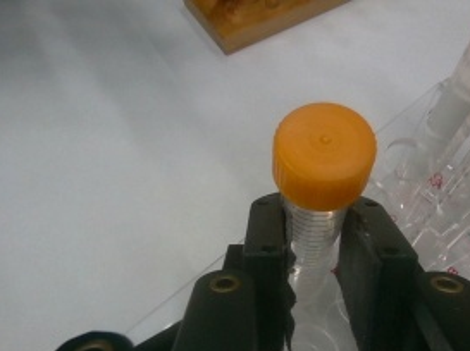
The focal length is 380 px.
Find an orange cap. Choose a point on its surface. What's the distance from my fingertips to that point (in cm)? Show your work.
Where the fingertips would meet: pixel (306, 227), depth ~ 11.2 cm
Orange cap: pixel (324, 150), depth ~ 5.9 cm
Forward = object depth - fingertip depth = 5.9 - 11.2 = -5.3 cm
Right of the fingertips ~ -0.1 cm
Down from the fingertips ~ -1.5 cm
Distance = sqrt(forward**2 + right**2 + down**2) = sqrt((-5.3)**2 + (-0.1)**2 + (-1.5)**2) = 5.5 cm
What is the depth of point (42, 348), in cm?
17.1
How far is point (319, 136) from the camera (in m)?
0.06
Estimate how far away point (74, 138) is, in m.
0.23
